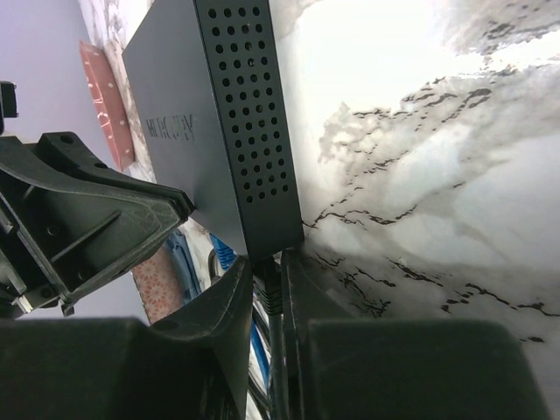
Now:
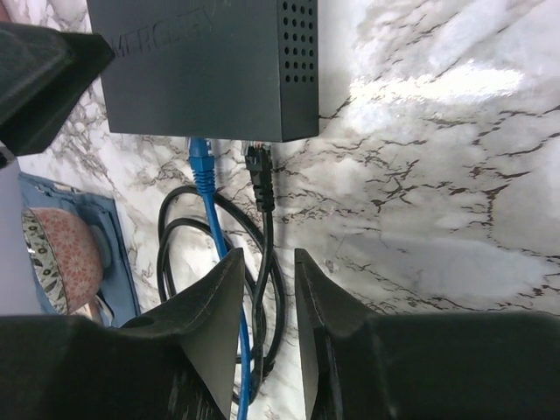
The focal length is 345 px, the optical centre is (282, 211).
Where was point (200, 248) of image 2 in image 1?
hidden
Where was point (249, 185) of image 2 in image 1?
hidden
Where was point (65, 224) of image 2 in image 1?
hidden
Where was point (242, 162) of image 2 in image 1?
hidden
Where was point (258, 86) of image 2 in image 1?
[226, 203]
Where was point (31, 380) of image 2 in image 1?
on the gripper
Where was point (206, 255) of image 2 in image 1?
hidden
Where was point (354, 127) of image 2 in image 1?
[331, 243]
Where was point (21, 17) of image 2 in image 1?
[118, 73]
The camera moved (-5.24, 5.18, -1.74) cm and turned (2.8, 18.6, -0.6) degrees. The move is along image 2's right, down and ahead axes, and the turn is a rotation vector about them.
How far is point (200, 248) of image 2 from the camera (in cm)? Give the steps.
Match in image 1: hidden, so can't triangulate
Depth by eye ≈ 24.3 cm
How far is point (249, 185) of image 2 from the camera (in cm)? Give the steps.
Match in image 1: hidden, so can't triangulate
Depth by eye ≈ 19.1 cm
